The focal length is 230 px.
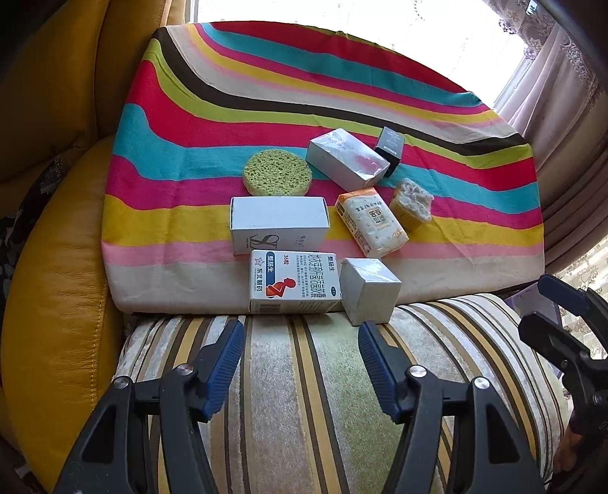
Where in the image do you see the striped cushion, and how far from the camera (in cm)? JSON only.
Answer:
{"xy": [304, 380], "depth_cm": 12.8}

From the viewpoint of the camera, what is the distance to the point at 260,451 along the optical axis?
0.291ft

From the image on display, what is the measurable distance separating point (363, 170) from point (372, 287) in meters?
0.154

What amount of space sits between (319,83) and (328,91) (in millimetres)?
41

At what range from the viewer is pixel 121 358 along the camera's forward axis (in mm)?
155

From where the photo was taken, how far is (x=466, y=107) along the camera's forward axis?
1.523ft

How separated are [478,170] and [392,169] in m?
0.351

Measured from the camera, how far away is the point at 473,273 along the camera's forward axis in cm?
26.4

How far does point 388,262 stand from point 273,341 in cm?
15.1

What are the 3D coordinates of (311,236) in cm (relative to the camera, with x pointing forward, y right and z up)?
(20.2, 0.9, 2.3)

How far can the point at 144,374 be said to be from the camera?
126 mm

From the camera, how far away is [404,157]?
345mm

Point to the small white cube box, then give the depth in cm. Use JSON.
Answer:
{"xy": [370, 290], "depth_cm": 16.2}

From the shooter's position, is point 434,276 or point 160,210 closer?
point 160,210

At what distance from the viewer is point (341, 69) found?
430 mm

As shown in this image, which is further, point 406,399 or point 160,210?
point 160,210

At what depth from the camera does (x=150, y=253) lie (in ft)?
0.637

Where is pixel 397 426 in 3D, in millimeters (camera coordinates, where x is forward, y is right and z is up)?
(101, 55, -93)

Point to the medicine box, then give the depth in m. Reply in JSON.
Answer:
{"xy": [292, 283], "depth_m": 0.169}

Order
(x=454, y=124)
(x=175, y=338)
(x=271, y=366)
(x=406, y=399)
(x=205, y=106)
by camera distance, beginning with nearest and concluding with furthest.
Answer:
1. (x=406, y=399)
2. (x=271, y=366)
3. (x=175, y=338)
4. (x=205, y=106)
5. (x=454, y=124)
